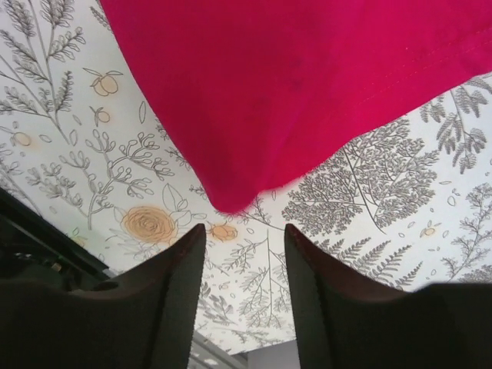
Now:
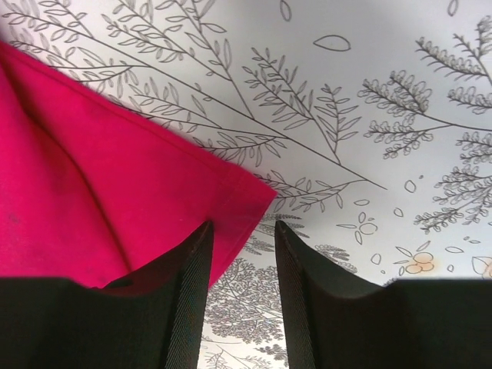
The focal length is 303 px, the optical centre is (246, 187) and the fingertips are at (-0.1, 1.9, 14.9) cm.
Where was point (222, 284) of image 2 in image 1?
[358, 148]
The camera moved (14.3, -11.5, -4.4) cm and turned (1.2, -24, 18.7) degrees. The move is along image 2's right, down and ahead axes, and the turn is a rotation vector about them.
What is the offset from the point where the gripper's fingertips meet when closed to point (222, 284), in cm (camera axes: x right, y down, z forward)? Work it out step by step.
In image 1: (358, 148)
Lens distortion: small
With the camera's turn undone = (358, 148) rotated by (-1.2, 24, -18.7) degrees = (511, 76)
Disparity in x = 511 − 222 = 289 px
Pixels from centre = 511 − 246 = 265 px
Depth = (focal length × move right − pixels from centre × move ahead) / disparity = (303 × 14.3 − 265 × (-4.4)) / 289 = (4332.9 − (-1166)) / 289 = 5498.9 / 289 = 19.0 cm
Right of the camera = (x − centre x) × depth / focal length = (222 − 246) × 19.0 / 303 = -1.5 cm
Down from the camera = (y − centre y) × depth / focal length = (284 − 187) × 19.0 / 303 = 6.1 cm
Offset = (right, down, depth) − fingertips = (-1.5, 6.1, 19.0) − (-0.1, 1.9, 14.9) = (-1.4, 4.2, 4.1) cm
Is that point where the fingertips would close? no
